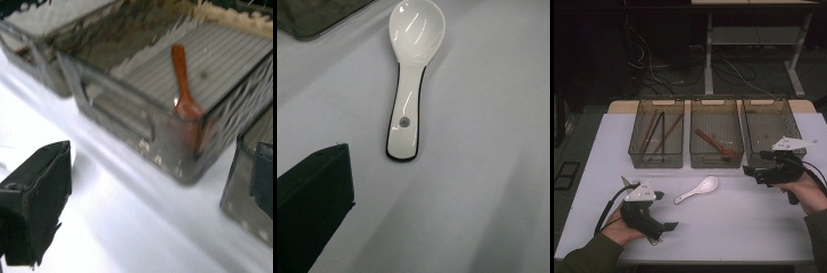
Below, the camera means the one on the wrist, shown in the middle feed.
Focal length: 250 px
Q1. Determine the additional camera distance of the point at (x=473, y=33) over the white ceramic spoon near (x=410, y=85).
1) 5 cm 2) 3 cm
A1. 1

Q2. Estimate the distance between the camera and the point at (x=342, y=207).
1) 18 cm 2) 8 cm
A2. 2

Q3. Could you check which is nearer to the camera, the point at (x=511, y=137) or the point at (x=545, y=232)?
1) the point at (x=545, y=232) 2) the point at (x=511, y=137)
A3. 1

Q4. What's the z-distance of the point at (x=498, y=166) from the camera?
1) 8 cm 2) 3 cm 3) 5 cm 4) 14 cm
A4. 4

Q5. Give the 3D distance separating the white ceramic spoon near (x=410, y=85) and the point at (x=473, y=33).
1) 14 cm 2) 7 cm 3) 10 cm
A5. 3

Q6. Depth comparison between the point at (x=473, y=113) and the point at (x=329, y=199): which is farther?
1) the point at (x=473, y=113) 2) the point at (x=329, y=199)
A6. 1

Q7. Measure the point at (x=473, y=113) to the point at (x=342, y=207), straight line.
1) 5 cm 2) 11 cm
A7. 2

